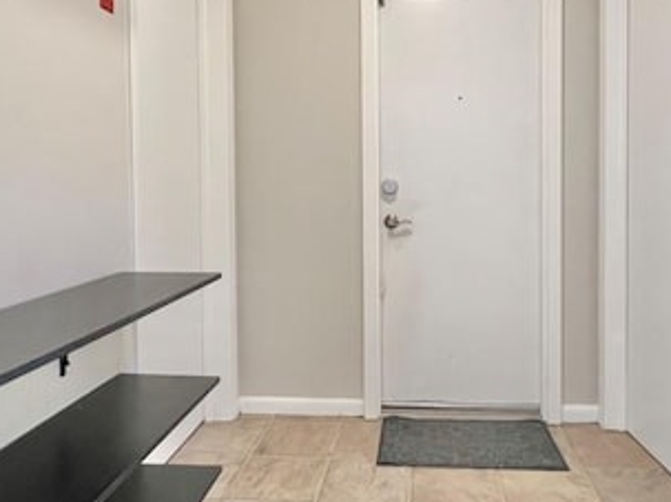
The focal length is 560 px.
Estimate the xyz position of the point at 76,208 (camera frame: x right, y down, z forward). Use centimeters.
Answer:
(-62, -11, 144)

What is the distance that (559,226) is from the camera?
240 cm

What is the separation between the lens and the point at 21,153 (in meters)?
1.24

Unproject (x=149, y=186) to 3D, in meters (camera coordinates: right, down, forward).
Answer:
(-0.64, -0.24, 2.03)

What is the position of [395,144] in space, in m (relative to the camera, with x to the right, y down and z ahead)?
(0.29, -0.51, 2.56)

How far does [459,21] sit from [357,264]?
1.20 m

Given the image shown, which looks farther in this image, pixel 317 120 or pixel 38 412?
pixel 317 120

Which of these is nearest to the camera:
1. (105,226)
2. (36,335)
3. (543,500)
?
(36,335)

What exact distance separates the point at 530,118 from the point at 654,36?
2.03 feet

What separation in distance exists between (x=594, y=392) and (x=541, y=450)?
420 mm

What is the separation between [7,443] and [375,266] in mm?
1561

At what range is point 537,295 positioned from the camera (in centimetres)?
255

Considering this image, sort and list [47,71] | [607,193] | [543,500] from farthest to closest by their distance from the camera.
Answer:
1. [607,193]
2. [543,500]
3. [47,71]

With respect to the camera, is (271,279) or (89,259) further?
(271,279)

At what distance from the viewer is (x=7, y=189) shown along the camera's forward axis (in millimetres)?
1203

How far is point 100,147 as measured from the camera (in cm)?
153

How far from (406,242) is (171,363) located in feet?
3.67

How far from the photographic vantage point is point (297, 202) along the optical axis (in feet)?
8.49

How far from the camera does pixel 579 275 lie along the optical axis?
2.43 metres

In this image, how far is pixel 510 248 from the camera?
2.55 m

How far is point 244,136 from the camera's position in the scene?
2.57m

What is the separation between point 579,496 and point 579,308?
2.65ft

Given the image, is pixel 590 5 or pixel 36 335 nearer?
pixel 36 335
